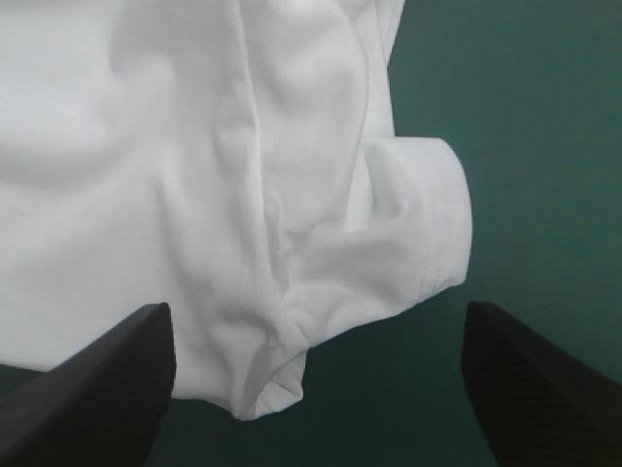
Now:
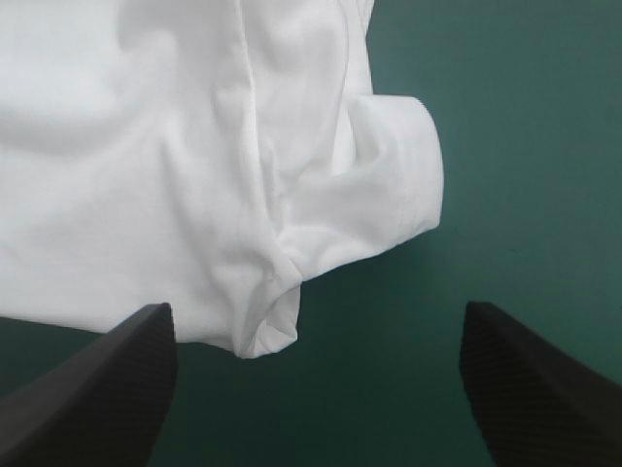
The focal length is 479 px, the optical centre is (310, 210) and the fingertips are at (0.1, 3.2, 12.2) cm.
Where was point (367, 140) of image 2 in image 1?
[387, 190]
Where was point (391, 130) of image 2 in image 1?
[415, 180]
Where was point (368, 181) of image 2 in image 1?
[387, 238]
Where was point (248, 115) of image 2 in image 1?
[252, 159]
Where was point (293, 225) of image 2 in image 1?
[300, 283]
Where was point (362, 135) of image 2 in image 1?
[380, 185]
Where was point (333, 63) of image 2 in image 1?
[350, 107]
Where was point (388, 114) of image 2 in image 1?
[411, 161]
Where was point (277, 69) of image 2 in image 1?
[285, 111]
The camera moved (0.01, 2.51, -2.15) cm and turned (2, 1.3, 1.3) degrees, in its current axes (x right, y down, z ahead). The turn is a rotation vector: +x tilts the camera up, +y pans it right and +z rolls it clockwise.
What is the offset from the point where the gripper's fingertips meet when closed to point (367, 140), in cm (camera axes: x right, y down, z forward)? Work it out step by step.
Match in image 1: (387, 190)
Lens distortion: small
With the camera's turn undone = (387, 190) rotated by (-2, -1.3, -1.3) degrees = (376, 205)
Disparity in y = 205 − 140 = 65 px
Pixels from centre = 205 − 210 = -5 px
Depth = (focal length × move down − pixels from centre × move ahead) / disparity = (479 × 2.51 − (-5) × (-2.15)) / 65 = (1202.29 − 10.75) / 65 = 1191.54 / 65 = 18.3 cm
Right of the camera = (x − centre x) × depth / focal length = (367 − 310) × 18.3 / 479 = 2.2 cm
Down from the camera = (y − centre y) × depth / focal length = (140 − 210) × 18.3 / 479 = -2.7 cm
From the fingertips = (right, down, depth) − fingertips = (2.2, -2.7, 18.3) − (0.1, 3.2, 12.2) = (2.1, -5.9, 6.1) cm
Would the fingertips close on that exact spot? no
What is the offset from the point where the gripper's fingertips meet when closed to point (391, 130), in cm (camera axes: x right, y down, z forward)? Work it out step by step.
Match in image 1: (415, 180)
Lens distortion: small
With the camera's turn undone = (415, 180) rotated by (-2, -1.3, -1.3) degrees = (403, 195)
Disparity in y = 195 − 130 = 65 px
Pixels from centre = 195 − 210 = -15 px
Depth = (focal length × move down − pixels from centre × move ahead) / disparity = (479 × 2.51 − (-15) × (-2.15)) / 65 = (1202.29 − 32.25) / 65 = 1170.04 / 65 = 18.0 cm
Right of the camera = (x − centre x) × depth / focal length = (391 − 310) × 18.0 / 479 = 3.0 cm
Down from the camera = (y − centre y) × depth / focal length = (130 − 210) × 18.0 / 479 = -3.0 cm
From the fingertips = (right, down, depth) − fingertips = (3.0, -3.0, 18.0) − (0.1, 3.2, 12.2) = (2.9, -6.2, 5.8) cm
Would the fingertips close on that exact spot? no
